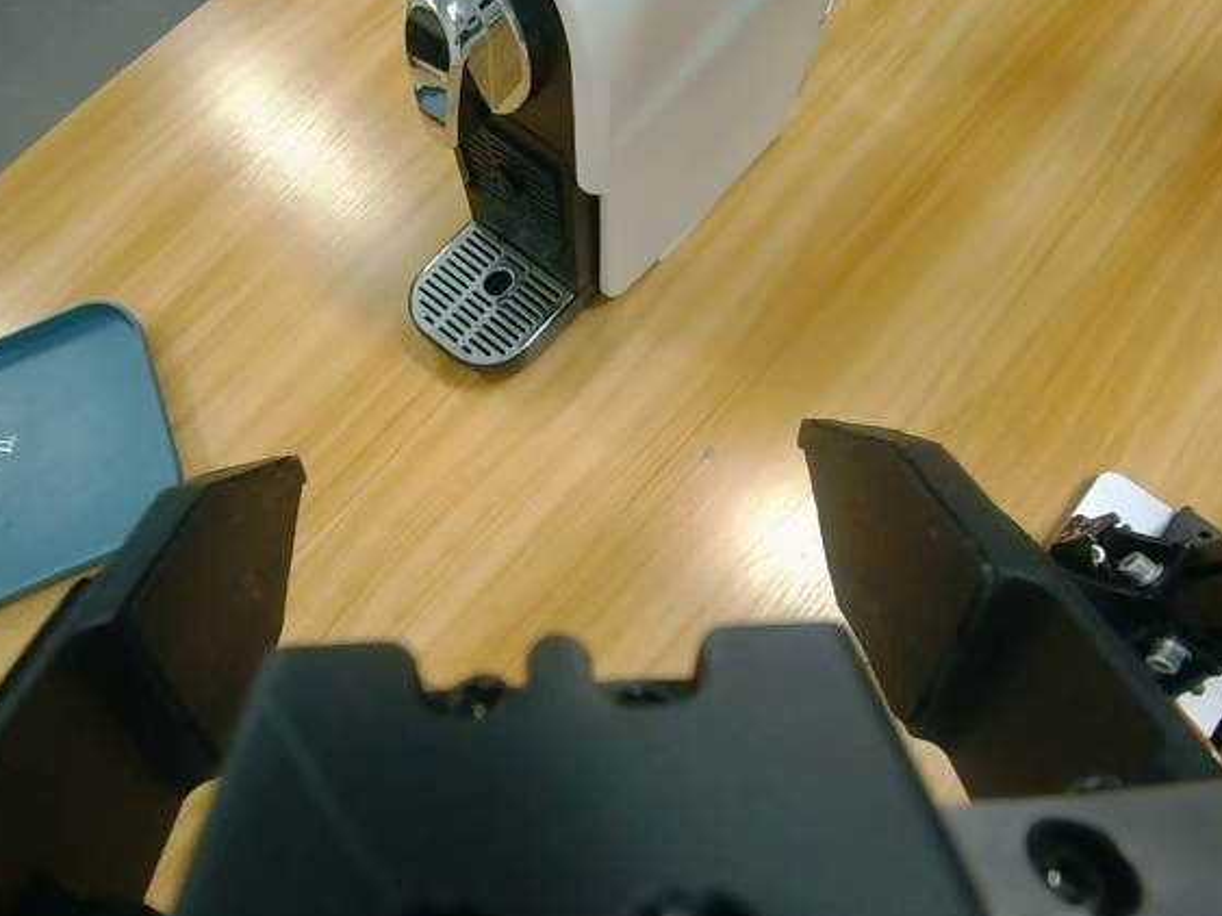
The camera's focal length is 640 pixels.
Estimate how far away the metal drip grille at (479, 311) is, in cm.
38.9
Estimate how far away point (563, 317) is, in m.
0.380
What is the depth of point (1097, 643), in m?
0.065
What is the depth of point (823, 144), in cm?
42.0
